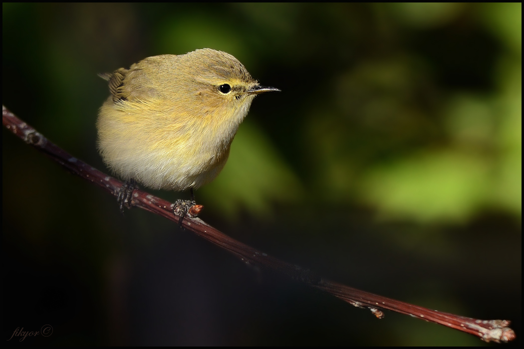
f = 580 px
**Question:** How wide does the small bird measure?
**Answer:** 5.4 cm.

**Question:** Can you tell how far the small bird is from the camera?
**Answer:** 18.6 cm.

